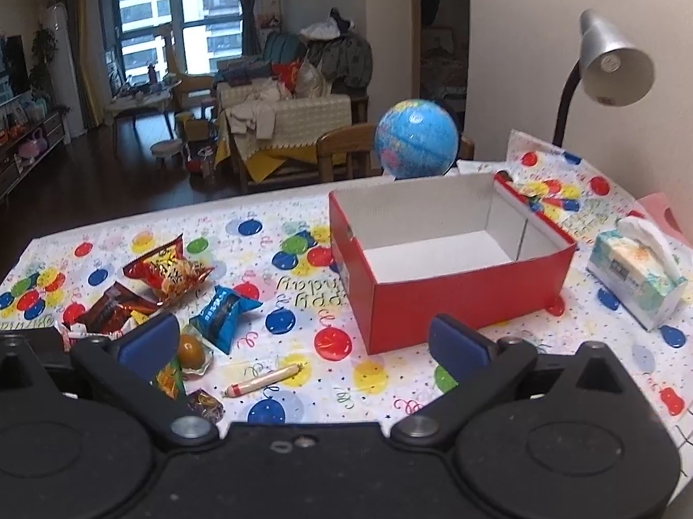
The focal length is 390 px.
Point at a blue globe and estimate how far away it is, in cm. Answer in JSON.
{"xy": [416, 136], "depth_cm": 55.0}
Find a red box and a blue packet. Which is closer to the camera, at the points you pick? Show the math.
Red box: pixel (462, 246), depth: about 58.5 cm
Blue packet: pixel (215, 321), depth: about 43.7 cm
Comparison: 43.7 < 58.5
Answer: blue packet
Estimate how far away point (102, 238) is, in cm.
66.8
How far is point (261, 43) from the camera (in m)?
4.446
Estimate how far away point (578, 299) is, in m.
0.445
